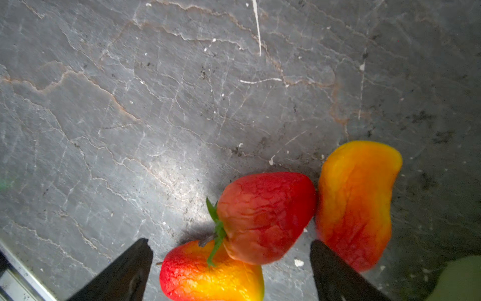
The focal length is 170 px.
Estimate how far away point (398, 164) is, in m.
0.101
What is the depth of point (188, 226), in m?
0.151
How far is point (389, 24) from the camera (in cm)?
12.0
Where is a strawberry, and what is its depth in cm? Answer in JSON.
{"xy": [265, 219], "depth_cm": 10.4}
